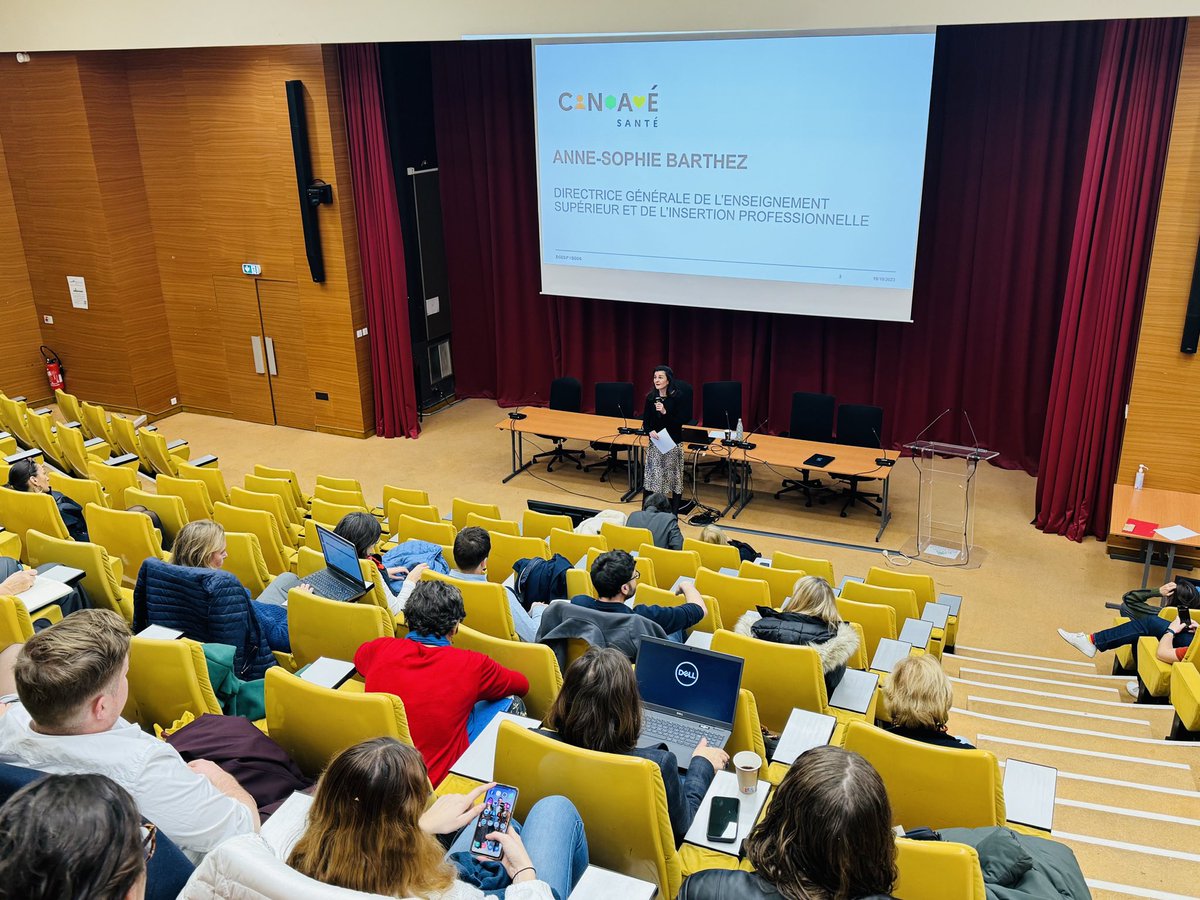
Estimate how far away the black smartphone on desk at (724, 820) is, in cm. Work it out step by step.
Opposite edges: (722, 796), (722, 843)
Physical size ≈ 14.6 cm
Size in the image = 843 − 796 = 47 px
Focal length ≈ 1010 px
Depth = focal length × physical size ÷ size in the image = 1010 × 14.6 ÷ 47 = 313.7 cm
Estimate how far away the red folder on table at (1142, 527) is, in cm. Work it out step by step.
Opposite edges: (1123, 525), (1155, 531)
Physical size ≈ 25.1 cm
Size in the image = √((1155 − 1123)² + (531 − 525)²) = 33 px
Depth = focal length × physical size ÷ size in the image = 1010 × 25.1 ÷ 33 = 768.2 cm
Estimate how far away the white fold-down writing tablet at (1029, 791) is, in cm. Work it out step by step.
Opposite edges: (1029, 762), (1029, 827)
Physical size ≈ 22.8 cm
Size in the image = 827 − 762 = 65 px
Depth = focal length × physical size ÷ size in the image = 1010 × 22.8 ÷ 65 = 354.3 cm
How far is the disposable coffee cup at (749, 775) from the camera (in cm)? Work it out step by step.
Opposite edges: (747, 750), (747, 794)
Physical size ≈ 14.2 cm
Size in the image = 794 − 750 = 44 px
Depth = focal length × physical size ÷ size in the image = 1010 × 14.2 ÷ 44 = 326.0 cm
